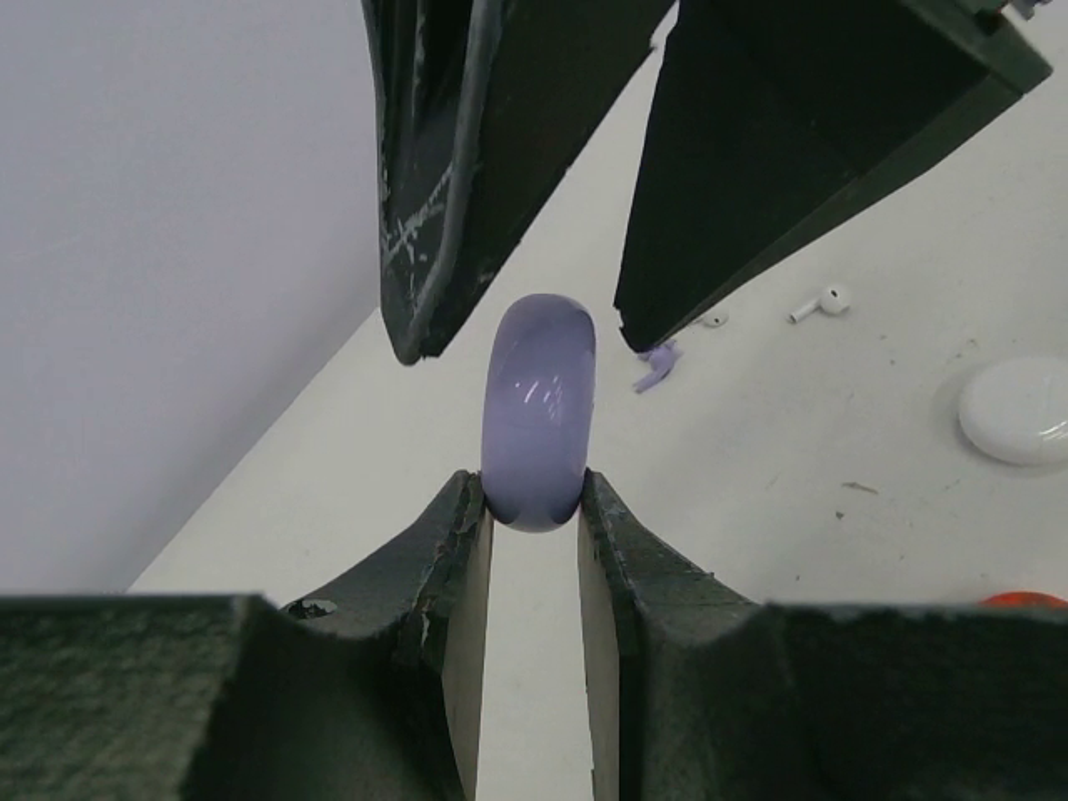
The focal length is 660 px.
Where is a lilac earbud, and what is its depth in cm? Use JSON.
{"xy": [539, 384], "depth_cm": 11.5}
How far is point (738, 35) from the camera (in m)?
0.122
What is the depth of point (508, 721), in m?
0.339
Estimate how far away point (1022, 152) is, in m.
0.351
